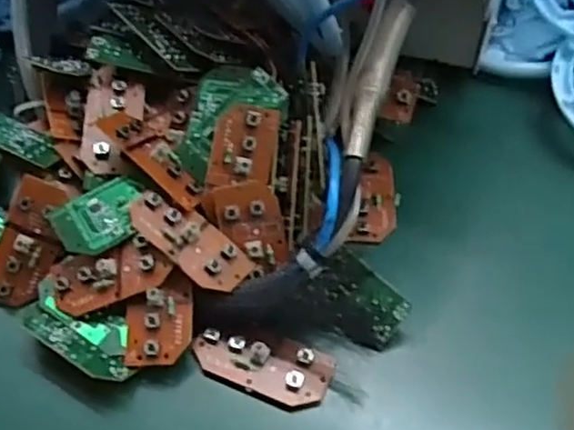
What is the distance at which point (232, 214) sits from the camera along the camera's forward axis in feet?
1.062

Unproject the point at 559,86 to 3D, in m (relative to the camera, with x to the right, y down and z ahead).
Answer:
(0.147, -0.070, 0.396)

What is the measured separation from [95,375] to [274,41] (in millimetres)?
194

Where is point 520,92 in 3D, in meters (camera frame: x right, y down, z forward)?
(0.137, -0.073, 0.428)

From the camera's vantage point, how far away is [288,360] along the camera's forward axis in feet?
1.010

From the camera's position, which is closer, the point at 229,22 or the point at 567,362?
the point at 567,362

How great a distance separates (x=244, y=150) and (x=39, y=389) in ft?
0.470

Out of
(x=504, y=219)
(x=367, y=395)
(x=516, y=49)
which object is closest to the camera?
(x=367, y=395)

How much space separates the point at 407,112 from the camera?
384mm

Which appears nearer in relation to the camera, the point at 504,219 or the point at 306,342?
the point at 306,342

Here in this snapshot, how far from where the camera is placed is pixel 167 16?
380mm

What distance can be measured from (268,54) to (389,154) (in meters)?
0.085

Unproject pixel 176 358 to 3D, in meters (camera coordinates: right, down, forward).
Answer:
(-0.048, 0.063, 0.302)

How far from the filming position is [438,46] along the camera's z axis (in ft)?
1.288

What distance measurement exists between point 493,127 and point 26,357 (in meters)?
0.281

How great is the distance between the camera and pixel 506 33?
44.2cm

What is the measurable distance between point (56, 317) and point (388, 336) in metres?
0.149

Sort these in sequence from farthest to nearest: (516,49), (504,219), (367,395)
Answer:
(516,49) → (504,219) → (367,395)

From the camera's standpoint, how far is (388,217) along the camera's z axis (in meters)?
0.362

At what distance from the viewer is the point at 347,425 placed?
0.967 feet

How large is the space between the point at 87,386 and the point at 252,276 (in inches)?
3.44

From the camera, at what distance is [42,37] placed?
1.241ft

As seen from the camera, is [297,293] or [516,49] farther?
[516,49]
